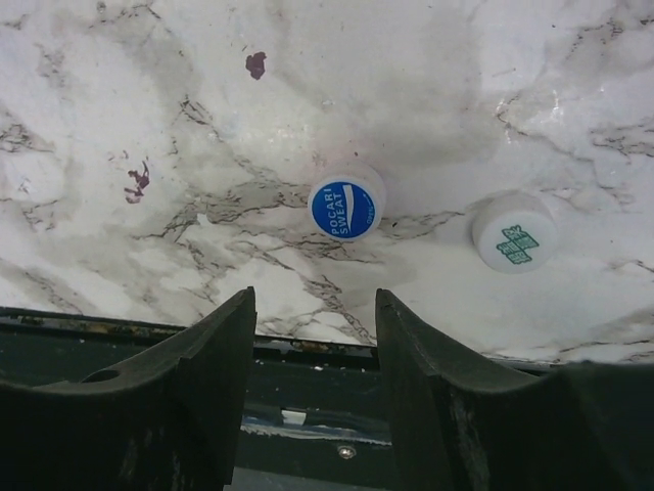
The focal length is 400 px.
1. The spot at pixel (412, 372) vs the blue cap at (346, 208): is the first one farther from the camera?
no
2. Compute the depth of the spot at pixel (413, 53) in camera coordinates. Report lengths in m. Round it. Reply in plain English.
The distance between the lens and the spot at pixel (413, 53) is 0.14 m.
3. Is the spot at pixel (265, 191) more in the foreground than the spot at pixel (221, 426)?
no
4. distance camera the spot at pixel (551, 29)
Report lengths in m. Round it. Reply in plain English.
Along the camera's viewing axis, the spot at pixel (551, 29) is 0.12 m out.
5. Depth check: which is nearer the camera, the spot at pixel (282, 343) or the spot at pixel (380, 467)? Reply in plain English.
Depth-wise, of the spot at pixel (282, 343) and the spot at pixel (380, 467), the nearer is the spot at pixel (282, 343).
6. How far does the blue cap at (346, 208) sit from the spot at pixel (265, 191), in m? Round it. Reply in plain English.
As the crow flies, the spot at pixel (265, 191) to the blue cap at (346, 208) is 0.04 m.
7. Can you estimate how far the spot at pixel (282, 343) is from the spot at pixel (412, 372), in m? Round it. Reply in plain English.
The spot at pixel (282, 343) lies at a distance from the spot at pixel (412, 372) of about 0.16 m.
